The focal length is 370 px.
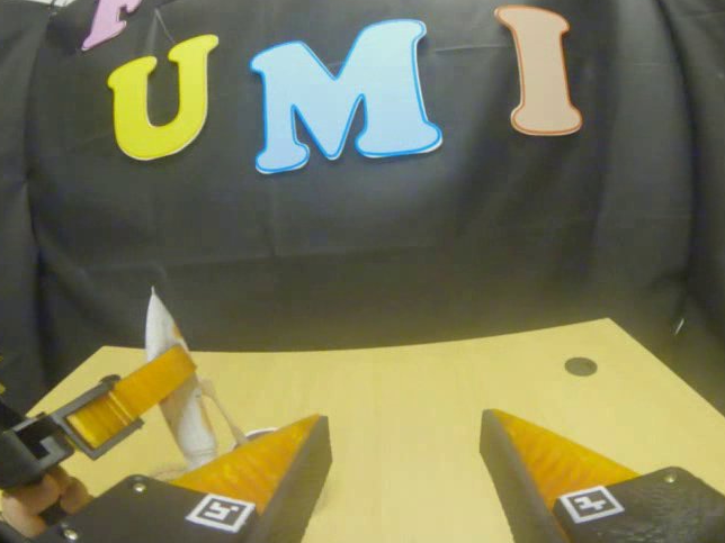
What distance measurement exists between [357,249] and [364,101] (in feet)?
0.996

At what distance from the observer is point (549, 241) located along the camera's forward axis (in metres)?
0.588

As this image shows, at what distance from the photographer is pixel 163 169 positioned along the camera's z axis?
68.2 cm

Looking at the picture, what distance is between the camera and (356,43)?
0.539m

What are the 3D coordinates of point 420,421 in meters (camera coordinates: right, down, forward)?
(0.069, 0.215, 0.416)

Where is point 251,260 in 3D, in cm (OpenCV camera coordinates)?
(-22.4, -2.5, 70.5)

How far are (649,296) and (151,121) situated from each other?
46.04 inches

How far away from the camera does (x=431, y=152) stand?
0.574 metres

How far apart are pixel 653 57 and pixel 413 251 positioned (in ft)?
2.265

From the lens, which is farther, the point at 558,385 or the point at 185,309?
the point at 185,309

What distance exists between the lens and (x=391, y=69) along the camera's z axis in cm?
54.1

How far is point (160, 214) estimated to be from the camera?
714mm

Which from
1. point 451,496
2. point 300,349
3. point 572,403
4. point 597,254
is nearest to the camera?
point 451,496

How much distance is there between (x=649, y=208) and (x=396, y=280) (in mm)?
522

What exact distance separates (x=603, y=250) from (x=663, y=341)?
313 millimetres

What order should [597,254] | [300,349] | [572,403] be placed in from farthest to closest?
[300,349] → [597,254] → [572,403]

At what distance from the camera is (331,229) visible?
25.79 inches

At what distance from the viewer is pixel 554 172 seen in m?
0.548

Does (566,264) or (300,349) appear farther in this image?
(300,349)

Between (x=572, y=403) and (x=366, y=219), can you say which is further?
(x=366, y=219)

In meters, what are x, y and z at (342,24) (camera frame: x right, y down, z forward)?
(-0.054, -0.533, 0.536)

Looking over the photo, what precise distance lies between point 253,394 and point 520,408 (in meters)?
0.389

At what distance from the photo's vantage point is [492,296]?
0.639 m
